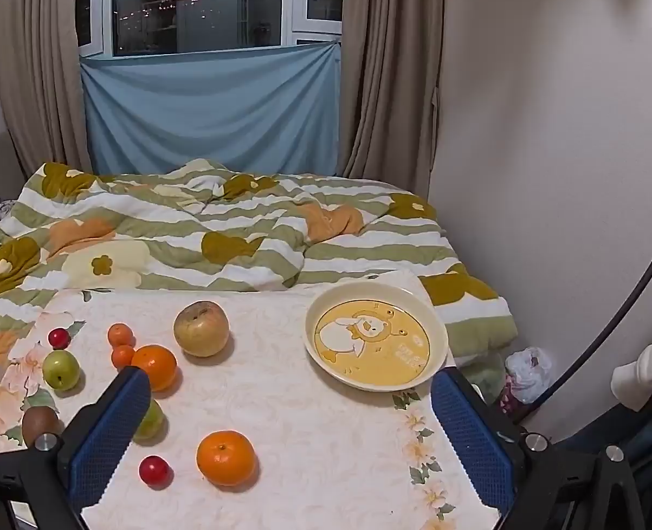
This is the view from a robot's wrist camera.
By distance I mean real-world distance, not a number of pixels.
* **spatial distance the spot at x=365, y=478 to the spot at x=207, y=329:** 0.248 m
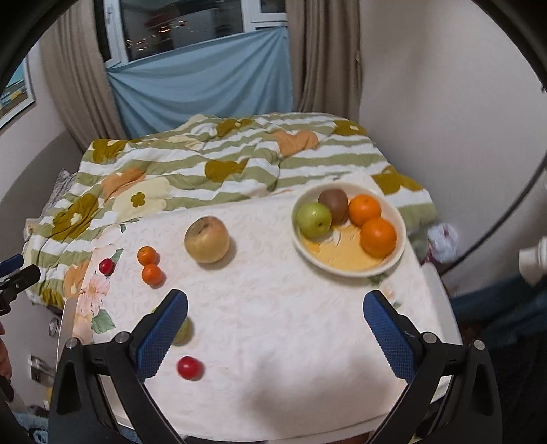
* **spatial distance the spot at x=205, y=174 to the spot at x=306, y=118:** 0.728 m
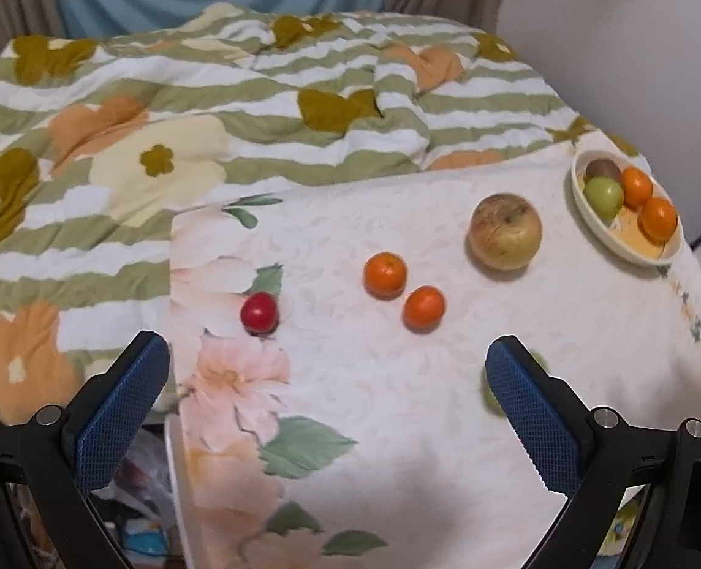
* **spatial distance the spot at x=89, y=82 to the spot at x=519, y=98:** 1.076 m
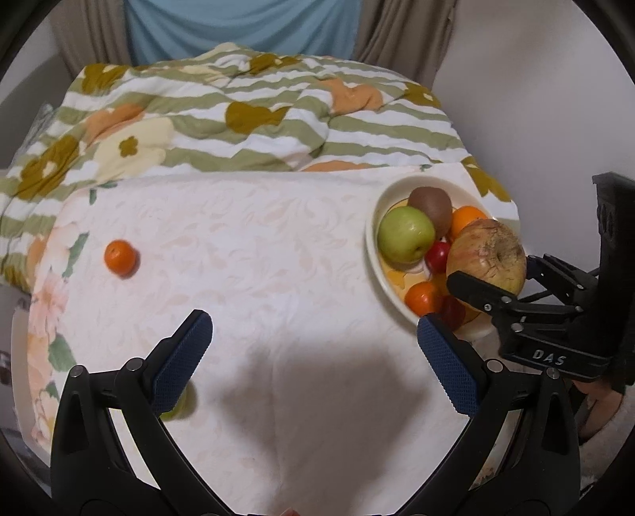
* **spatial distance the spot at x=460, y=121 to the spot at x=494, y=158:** 0.277 m
